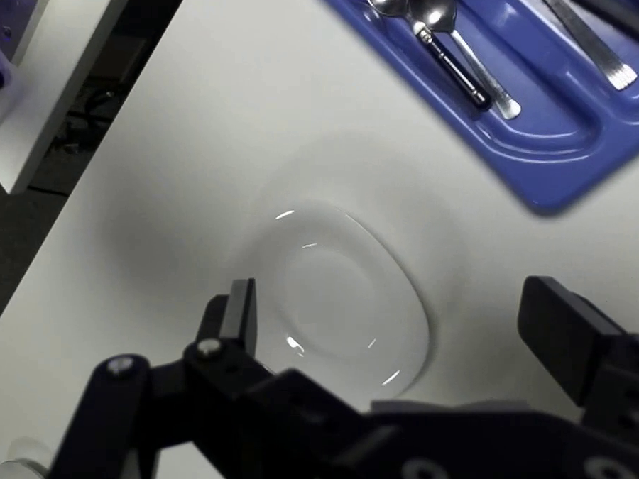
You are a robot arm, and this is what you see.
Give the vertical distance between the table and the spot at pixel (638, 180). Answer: Its height is 0.000 metres.
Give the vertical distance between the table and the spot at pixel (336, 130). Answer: It's 0.000 metres up.
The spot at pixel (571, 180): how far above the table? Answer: Its height is 0.045 metres.
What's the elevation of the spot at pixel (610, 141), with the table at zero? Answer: Its height is 0.045 metres.
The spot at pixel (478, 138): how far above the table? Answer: Its height is 0.043 metres.
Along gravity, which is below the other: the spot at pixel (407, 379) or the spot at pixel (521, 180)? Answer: It's the spot at pixel (407, 379).
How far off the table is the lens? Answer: The camera is at 0.431 metres.
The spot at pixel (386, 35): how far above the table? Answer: It's 0.033 metres up.
